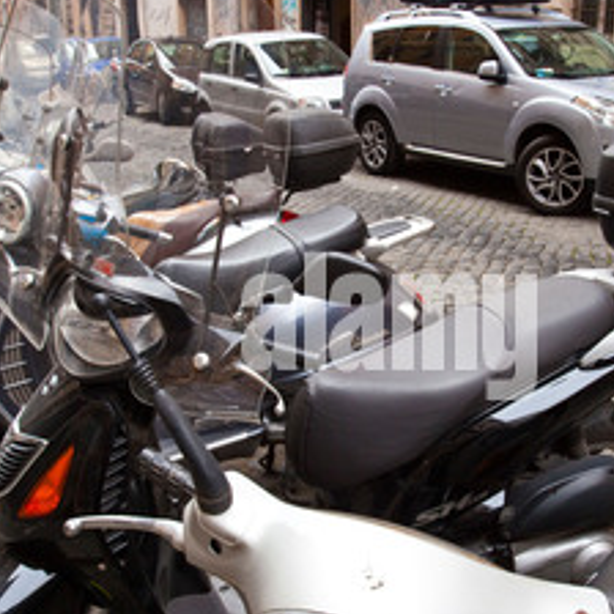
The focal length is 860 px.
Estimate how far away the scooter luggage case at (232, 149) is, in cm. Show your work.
Edge pixels: (191, 149), (264, 149)
Actual size: about 21.8 cm
Apparent size = 264 - 191 = 73 px
Depth = focal length * actual size / apparent size = 860 * 21.8 / 73 = 256.8 cm
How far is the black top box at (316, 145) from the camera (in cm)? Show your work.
Edge pixels: (264, 151), (359, 151)
Actual size: about 31.0 cm
Apparent size = 359 - 264 = 95 px
Depth = focal length * actual size / apparent size = 860 * 31.0 / 95 = 280.6 cm
